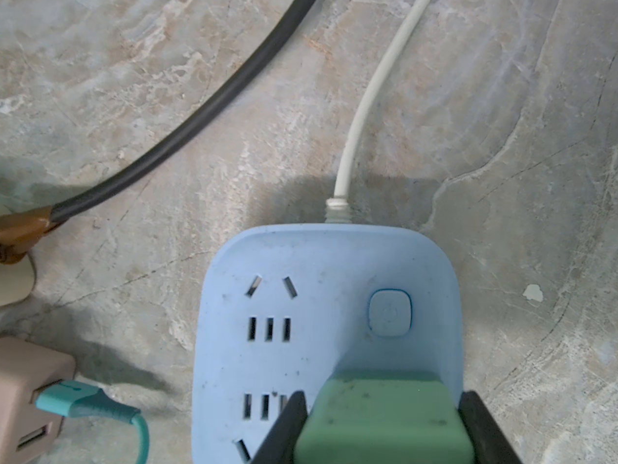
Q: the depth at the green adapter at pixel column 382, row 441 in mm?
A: About 73mm
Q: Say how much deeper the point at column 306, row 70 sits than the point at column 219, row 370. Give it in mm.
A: About 30mm
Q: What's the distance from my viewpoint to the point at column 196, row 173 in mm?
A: About 172mm
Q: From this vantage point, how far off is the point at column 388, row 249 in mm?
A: About 115mm
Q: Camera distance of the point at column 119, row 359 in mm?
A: About 175mm
